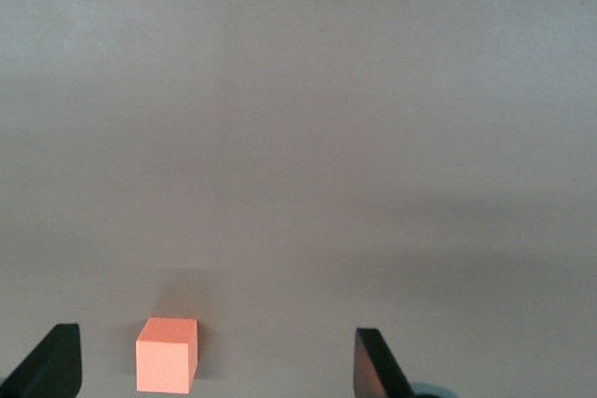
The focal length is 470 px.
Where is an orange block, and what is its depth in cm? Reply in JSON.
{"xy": [168, 342], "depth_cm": 53.1}
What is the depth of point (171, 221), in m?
0.56
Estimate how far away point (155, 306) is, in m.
0.58
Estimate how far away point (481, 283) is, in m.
0.56
